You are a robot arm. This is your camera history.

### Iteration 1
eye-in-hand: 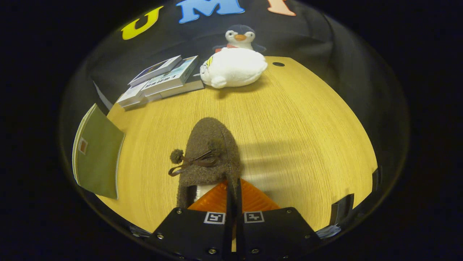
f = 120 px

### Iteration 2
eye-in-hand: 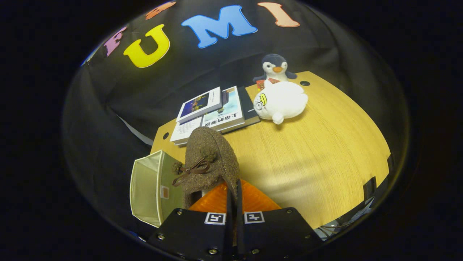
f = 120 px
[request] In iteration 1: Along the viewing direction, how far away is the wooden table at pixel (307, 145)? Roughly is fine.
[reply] 215mm
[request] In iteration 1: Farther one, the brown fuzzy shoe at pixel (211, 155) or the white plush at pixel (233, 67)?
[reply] the white plush
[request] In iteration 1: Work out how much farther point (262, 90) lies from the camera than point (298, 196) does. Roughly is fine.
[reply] 146mm
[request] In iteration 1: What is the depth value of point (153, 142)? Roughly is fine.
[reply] 254mm
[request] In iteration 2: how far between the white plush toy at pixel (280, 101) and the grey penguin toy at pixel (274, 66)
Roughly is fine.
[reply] 168mm
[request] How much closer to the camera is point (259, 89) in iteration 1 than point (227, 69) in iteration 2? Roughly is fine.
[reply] 285mm
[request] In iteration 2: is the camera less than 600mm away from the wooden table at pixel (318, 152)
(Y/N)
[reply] Y
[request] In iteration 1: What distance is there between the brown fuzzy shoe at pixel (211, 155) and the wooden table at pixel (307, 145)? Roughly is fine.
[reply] 194mm
